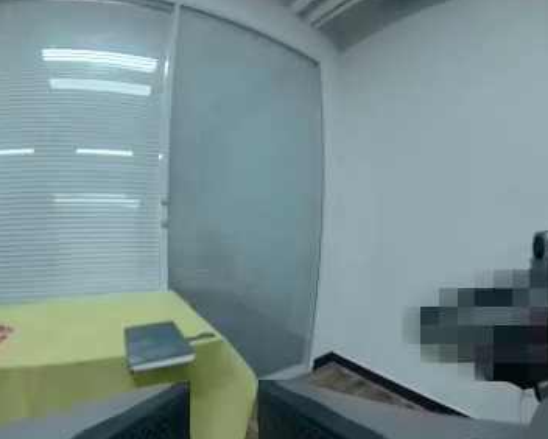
Of the notebook seen at x=159, y=346 and the spot at pixel x=358, y=421, the camera is closer to the spot at pixel x=358, y=421.
In the real scene, the spot at pixel x=358, y=421 and the notebook seen at x=159, y=346 are separated by 0.5 m, point to point.
In camera coordinates, the spot at pixel x=128, y=347 has a depth of 0.4 m.
The spot at pixel x=327, y=75 lies at roughly 1.8 m from the camera.
The spot at pixel x=329, y=231 sits 1.7 m from the camera.
